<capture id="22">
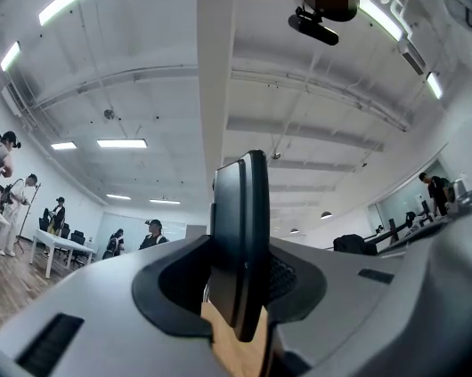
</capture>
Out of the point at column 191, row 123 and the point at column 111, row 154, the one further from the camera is the point at column 111, row 154.
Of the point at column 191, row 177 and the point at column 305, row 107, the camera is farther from the point at column 191, row 177.
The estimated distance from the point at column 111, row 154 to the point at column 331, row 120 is 6.7 meters.
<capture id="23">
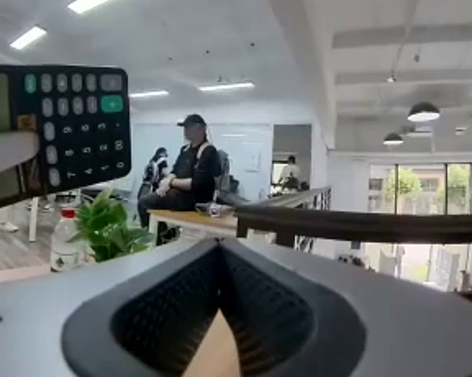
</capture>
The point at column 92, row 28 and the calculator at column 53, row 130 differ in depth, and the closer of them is the calculator at column 53, row 130.
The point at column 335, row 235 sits 0.7 meters from the camera.
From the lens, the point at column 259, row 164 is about 5.9 meters away.
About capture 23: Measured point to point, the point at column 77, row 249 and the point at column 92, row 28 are 5.3 meters apart.
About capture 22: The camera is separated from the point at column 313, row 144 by 3.6 meters.
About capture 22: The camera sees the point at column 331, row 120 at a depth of 2.8 meters.
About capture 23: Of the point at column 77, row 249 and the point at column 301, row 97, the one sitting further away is the point at column 301, row 97.
